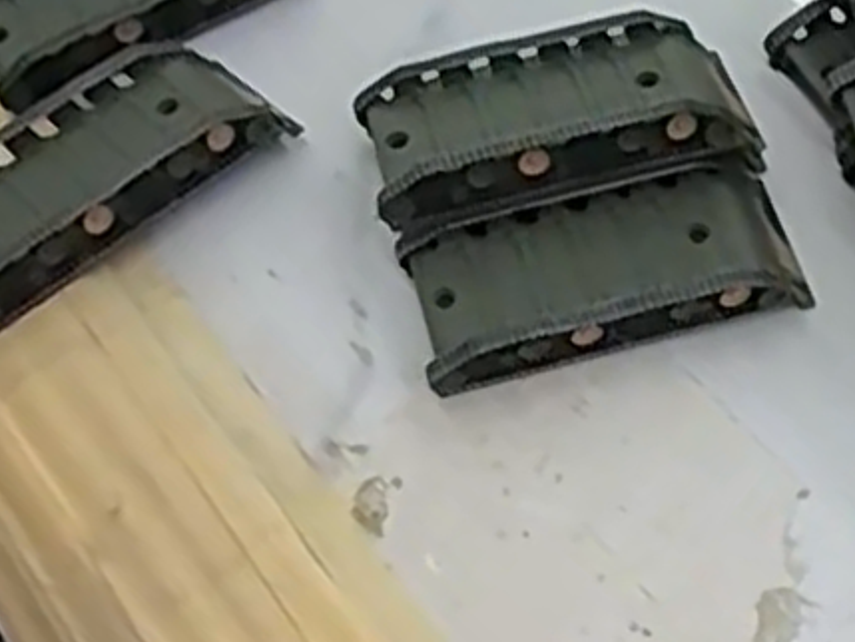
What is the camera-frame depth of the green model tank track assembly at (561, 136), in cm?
34.8
